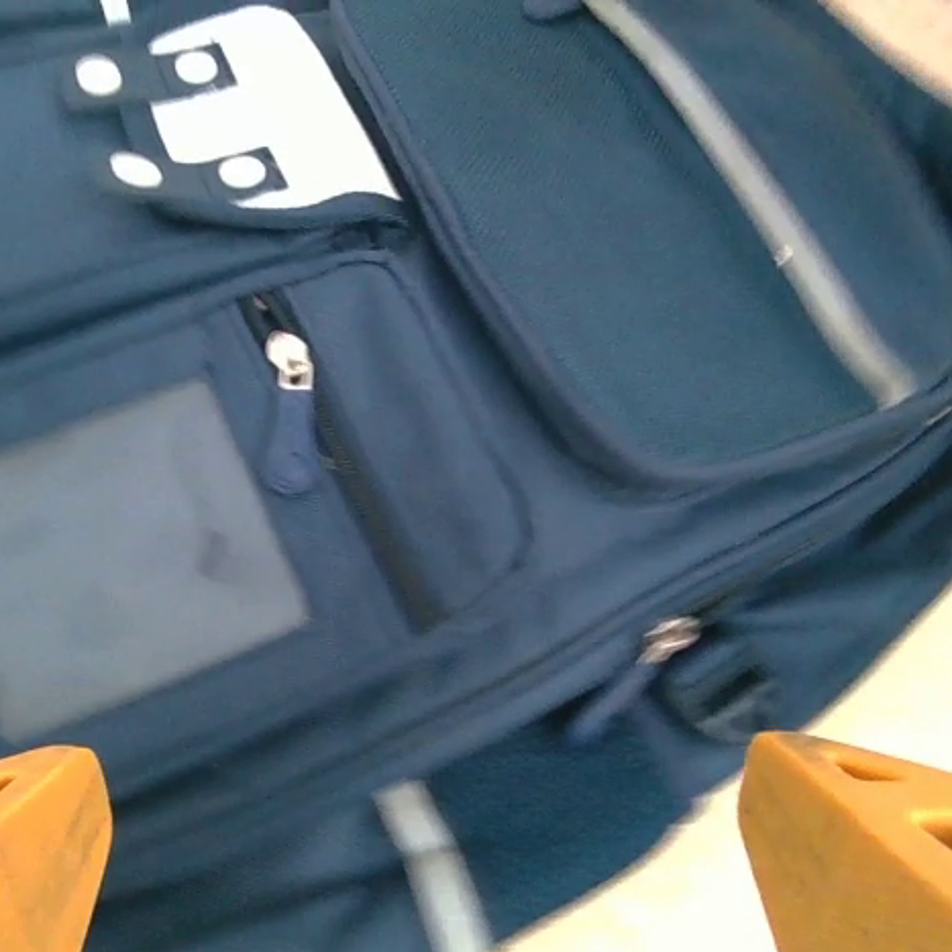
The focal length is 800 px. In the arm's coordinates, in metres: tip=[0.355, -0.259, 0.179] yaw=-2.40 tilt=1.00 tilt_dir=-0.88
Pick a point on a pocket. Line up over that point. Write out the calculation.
Pocket: pixel (117, 582)
Going straight down, the gripper lands at: (380, 883)
Gap right in the image ≈ -0.070 m
Gap up in the image ≈ 0.064 m
Image right, in the arm's axes = (cos(yaw), sin(yaw)) = (cos(-2.40), sin(-2.40)) = (-0.737, -0.675)
Image up, in the arm's axes = (-sin(yaw), cos(yaw)) = (0.675, -0.737)
Move = gap right × image right + gap up × image up = -0.070 × (-0.737, -0.675) + 0.064 × (0.675, -0.737) = (0.095, 0.000) m
Target = tip + move = (0.355, -0.259) + (0.095, 0.000) = (0.450, -0.259) m
Length of the move = √(0.095² + 0.000²) = 0.095 m
Lined up before moving (within 0.02 m)? 0.095 ≥ 0.02, so no
